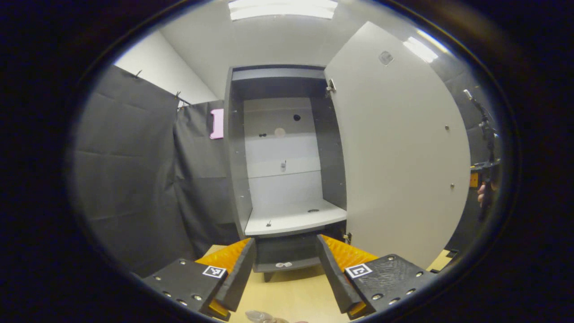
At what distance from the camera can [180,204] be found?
880mm

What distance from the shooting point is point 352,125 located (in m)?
0.361

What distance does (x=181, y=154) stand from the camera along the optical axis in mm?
928

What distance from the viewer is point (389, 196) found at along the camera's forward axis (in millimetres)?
253

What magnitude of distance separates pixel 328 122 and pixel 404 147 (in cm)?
36.4

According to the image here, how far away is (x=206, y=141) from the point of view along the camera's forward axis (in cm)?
102.3

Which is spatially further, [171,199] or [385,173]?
[171,199]

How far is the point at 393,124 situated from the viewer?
0.220 m

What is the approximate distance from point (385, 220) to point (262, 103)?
755 millimetres

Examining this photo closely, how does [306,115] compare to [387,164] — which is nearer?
[387,164]

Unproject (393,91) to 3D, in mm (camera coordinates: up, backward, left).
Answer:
(166, -193, -218)

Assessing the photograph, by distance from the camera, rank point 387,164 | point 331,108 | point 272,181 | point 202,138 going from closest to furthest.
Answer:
point 387,164 < point 331,108 < point 272,181 < point 202,138

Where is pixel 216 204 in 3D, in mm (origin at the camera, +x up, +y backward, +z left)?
(-340, -933, 500)

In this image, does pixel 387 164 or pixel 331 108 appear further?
pixel 331 108

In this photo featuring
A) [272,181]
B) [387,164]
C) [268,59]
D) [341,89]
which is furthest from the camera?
[268,59]

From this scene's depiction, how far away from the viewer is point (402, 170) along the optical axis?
214 mm

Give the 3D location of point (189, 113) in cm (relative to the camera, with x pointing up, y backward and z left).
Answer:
(52.9, -103.6, 87.4)

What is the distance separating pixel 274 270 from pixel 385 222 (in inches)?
16.89

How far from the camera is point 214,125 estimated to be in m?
1.079

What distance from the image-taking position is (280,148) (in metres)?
0.688

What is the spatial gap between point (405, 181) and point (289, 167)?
53.0cm

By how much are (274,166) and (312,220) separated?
0.351 metres

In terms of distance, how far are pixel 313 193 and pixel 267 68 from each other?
66.8 cm
